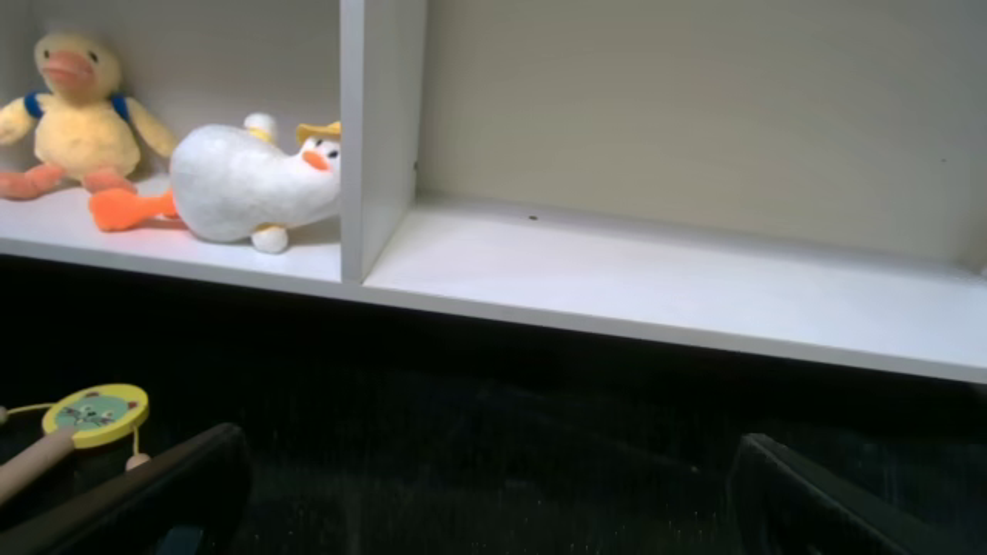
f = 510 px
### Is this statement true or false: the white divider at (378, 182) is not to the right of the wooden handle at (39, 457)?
false

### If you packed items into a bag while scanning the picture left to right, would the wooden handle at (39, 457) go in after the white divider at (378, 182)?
no

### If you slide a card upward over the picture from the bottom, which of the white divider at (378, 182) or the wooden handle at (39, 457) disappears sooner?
the wooden handle

